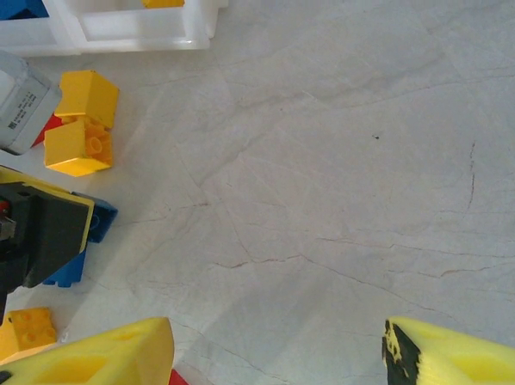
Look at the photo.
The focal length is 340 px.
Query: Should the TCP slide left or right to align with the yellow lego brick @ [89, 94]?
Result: left
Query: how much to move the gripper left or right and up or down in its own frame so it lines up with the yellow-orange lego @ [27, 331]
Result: left: 187 mm; down: 124 mm
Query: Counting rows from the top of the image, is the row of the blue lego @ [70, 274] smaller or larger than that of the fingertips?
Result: smaller
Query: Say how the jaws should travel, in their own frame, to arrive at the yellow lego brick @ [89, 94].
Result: left: 149 mm; up: 35 mm; forward: 214 mm
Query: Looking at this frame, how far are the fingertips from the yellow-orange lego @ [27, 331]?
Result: ~254 mm
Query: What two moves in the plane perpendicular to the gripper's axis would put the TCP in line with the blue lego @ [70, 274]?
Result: left: 163 mm; down: 94 mm
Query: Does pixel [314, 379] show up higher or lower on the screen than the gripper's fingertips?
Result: lower
